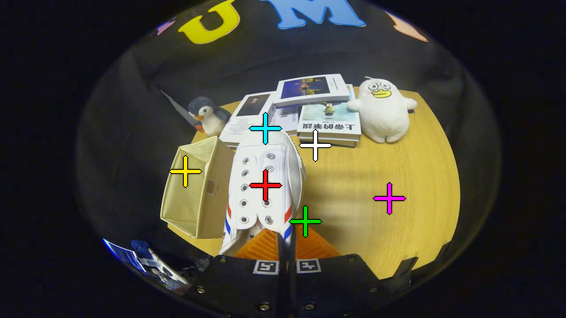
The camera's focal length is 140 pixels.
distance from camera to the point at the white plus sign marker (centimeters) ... 41.5
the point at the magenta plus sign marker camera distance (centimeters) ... 28.3
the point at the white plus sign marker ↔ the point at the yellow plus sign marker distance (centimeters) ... 42.7
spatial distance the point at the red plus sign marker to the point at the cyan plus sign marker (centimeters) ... 7.8
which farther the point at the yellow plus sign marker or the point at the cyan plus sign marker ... point at the yellow plus sign marker
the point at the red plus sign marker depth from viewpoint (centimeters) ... 13.4
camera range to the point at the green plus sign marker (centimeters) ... 32.4
